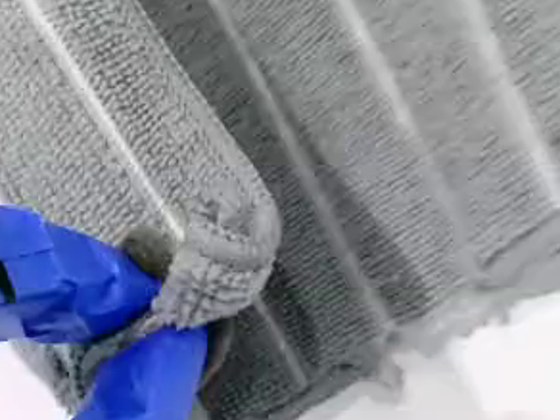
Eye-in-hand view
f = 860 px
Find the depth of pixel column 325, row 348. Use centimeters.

I'd say 18.3 cm.

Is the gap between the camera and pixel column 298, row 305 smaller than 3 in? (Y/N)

N.

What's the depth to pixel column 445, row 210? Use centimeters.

Roughly 17.2 cm from the viewpoint.

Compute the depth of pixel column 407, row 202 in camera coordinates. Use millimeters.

The camera is 175 mm from pixel column 407, row 202.

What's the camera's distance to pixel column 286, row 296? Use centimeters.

The depth is 18.4 cm.

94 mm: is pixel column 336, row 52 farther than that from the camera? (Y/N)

Y.

